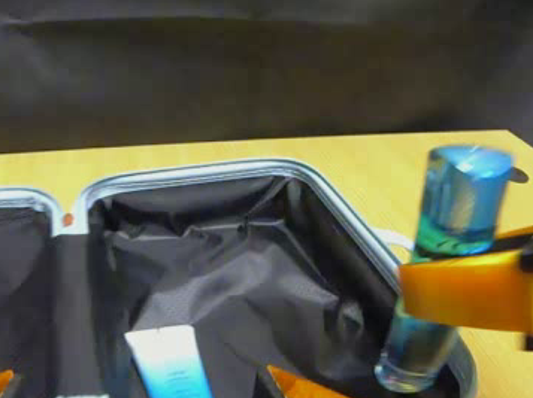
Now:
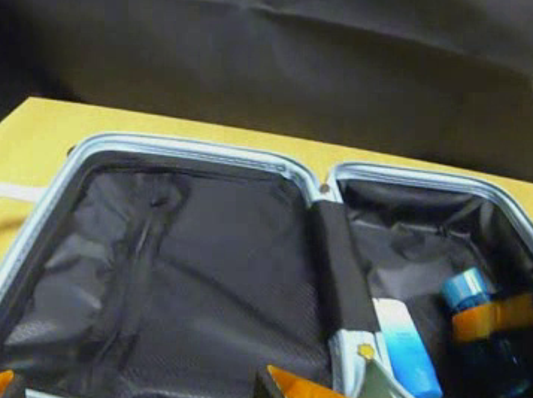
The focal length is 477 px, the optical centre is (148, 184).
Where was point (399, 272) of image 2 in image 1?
[182, 290]
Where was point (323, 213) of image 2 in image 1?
[60, 252]
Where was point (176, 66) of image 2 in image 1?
out of view
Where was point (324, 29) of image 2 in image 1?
[77, 29]
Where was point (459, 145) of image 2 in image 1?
[270, 118]
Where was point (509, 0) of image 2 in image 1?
out of view
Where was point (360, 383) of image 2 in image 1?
out of view
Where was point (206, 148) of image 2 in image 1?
out of view
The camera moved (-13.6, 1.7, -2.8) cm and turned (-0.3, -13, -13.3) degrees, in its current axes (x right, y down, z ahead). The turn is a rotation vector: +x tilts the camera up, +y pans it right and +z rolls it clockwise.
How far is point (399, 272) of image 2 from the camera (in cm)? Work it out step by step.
In image 1: (182, 290)
Lens distortion: too large to triangulate
Depth by eye: about 38.5 cm
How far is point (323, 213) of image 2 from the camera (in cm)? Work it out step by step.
In image 1: (60, 252)
Lens distortion: too large to triangulate
Depth by eye: about 36.6 cm
